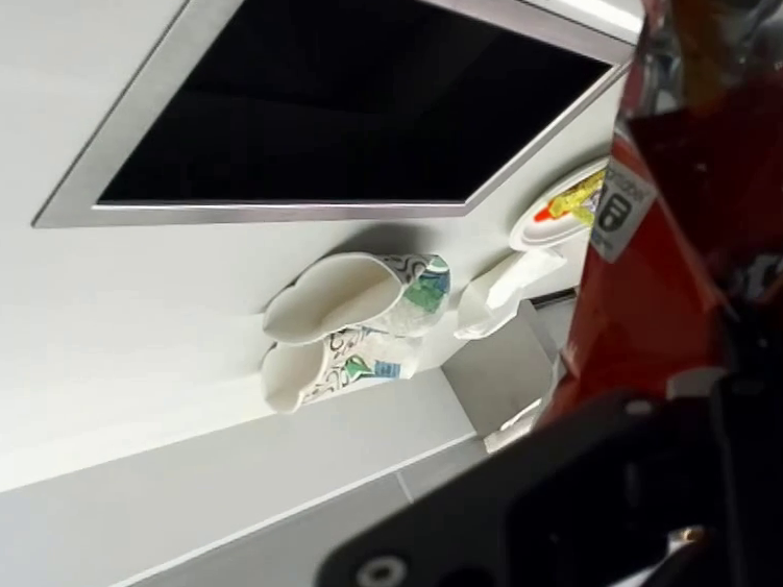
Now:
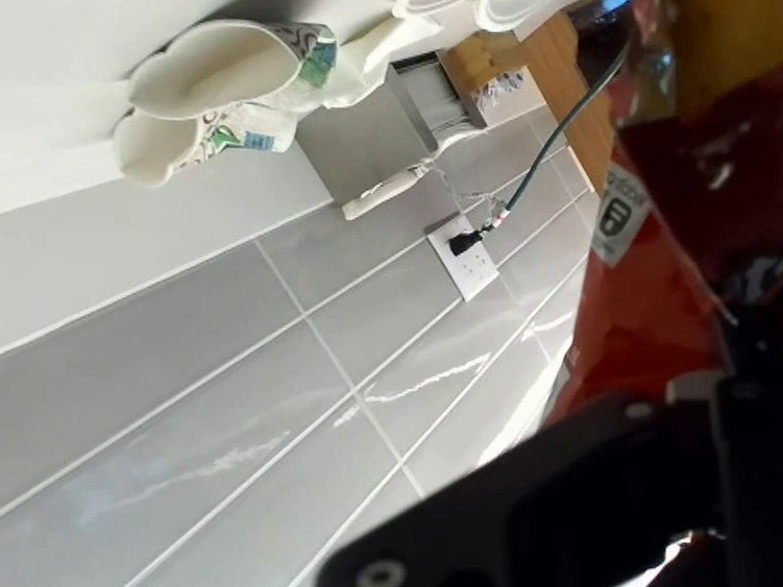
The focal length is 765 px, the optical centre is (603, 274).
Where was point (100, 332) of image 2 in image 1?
[236, 561]
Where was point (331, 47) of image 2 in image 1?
[444, 276]
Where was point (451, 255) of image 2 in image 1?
hidden
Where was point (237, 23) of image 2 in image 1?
[354, 255]
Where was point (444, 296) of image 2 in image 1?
hidden
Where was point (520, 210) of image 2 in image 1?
hidden
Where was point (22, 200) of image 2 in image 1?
[189, 432]
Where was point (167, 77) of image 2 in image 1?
[298, 308]
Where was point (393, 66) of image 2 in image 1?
[530, 301]
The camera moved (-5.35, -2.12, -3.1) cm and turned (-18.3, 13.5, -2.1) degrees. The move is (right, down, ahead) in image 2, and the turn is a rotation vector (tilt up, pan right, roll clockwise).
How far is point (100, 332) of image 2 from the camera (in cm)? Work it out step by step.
Same point in image 1: (236, 561)
Lens distortion: small
Corrected for the turn = (236, 561) rotated by (18.3, -13.5, 2.1) degrees = (10, 308)
Disparity in x = 10 - 100 = -90 px
Pixels from centre = 10 - 603 = -593 px
Depth = (focal length * move right - pixels from centre * move ahead) / disparity = (765 * (-5.35) - (-593) * (-3.1)) / (-90) = (-4092.75 - 1838.3) / (-90) = -5931.05 / (-90) = 65.9 cm
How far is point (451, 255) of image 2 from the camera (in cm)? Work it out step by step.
Same point in image 1: hidden, so can't triangulate
Depth by eye: about 115.1 cm
